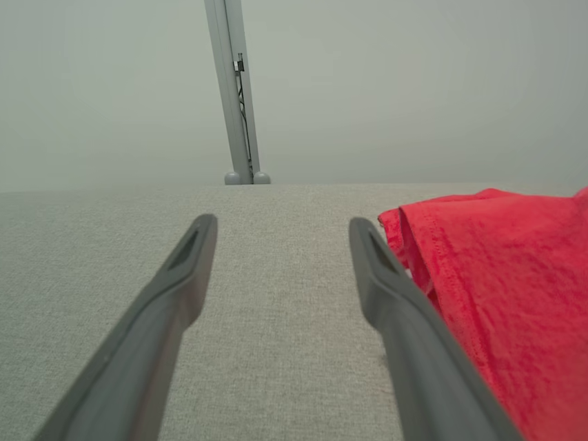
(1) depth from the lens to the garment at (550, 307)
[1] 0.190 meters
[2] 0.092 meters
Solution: 1
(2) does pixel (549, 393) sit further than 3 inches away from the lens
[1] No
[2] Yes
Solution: 2
